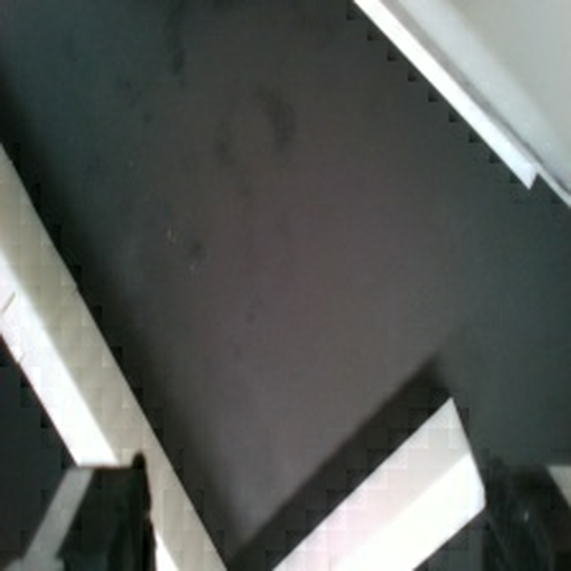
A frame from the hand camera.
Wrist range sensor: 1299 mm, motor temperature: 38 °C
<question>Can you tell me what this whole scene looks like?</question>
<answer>The camera looks at a dark grey surface with a few faint smudges on it. Pale, straight-edged pieces run along the left side, the bottom and the top right corner. Dark parts of the gripper show at the bottom left and bottom right.</answer>
<question>For this image, is the spot at <217, 465> less than 50 centimeters away from the camera? True or false?</question>
<answer>True.</answer>
<question>Tell me the distance from the camera to the spot at <419, 243>.</question>
<answer>21.0 centimeters.</answer>
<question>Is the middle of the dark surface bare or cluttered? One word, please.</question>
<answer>Bare</answer>
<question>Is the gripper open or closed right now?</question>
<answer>Open, jaws wide apart</answer>
<question>Can you tell how far the white housing wall near <383, 498> is from the camera?</question>
<answer>22.5 centimeters.</answer>
<question>Are the camera and the spot at <398, 266> separated by more than 40 centimeters? True or false?</question>
<answer>False.</answer>
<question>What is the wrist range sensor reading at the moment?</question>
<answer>The wrist range sensor reads 1299 mm.</answer>
